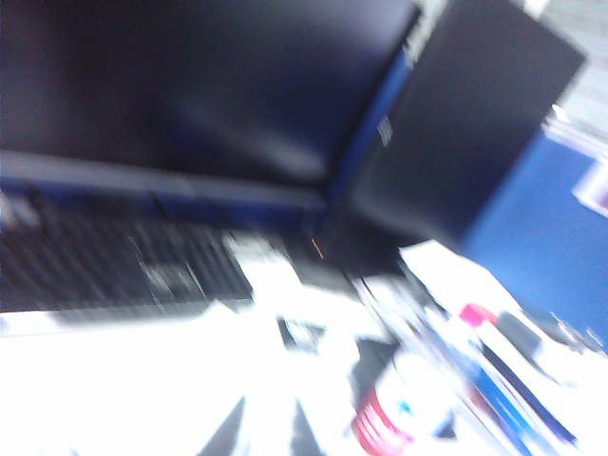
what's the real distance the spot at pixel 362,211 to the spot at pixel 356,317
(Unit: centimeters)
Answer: 18.8 centimeters
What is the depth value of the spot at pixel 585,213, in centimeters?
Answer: 78.6 centimeters
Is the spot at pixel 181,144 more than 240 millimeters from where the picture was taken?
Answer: yes
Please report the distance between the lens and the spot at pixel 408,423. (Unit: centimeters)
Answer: 41.7 centimeters
